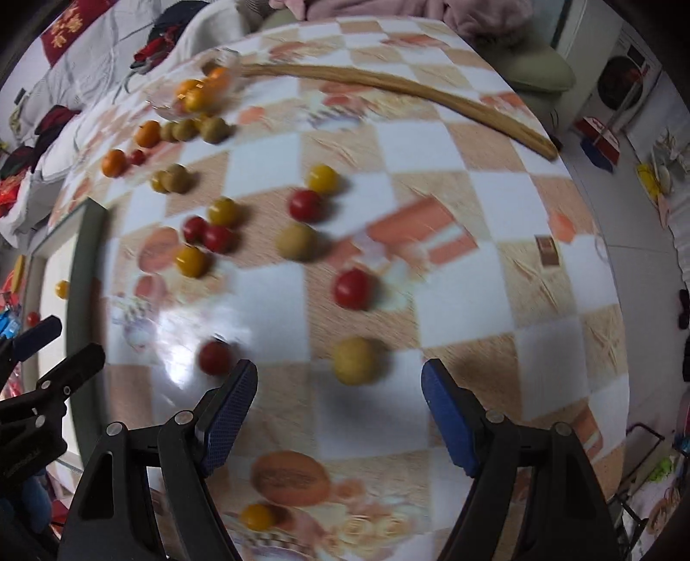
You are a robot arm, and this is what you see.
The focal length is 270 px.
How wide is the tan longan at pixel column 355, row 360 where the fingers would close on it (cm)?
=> about 2.5 cm
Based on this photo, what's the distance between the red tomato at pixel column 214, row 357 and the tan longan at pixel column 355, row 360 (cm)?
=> about 8.4 cm
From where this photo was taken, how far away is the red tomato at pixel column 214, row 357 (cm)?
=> about 14.4 cm
